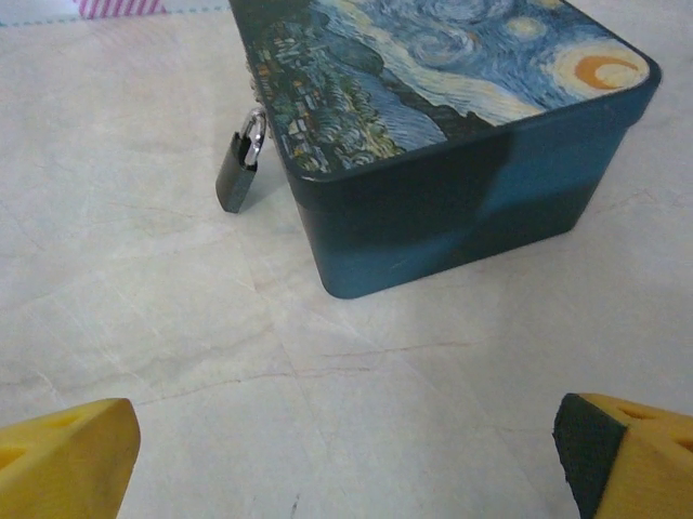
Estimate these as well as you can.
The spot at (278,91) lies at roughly 153 millimeters from the camera.
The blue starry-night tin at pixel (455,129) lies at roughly 132 millimeters from the camera.
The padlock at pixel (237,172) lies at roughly 204 millimeters from the camera.
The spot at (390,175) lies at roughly 130 millimeters from the camera.
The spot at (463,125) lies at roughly 132 millimeters from the camera.
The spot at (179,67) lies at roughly 320 millimeters from the camera.
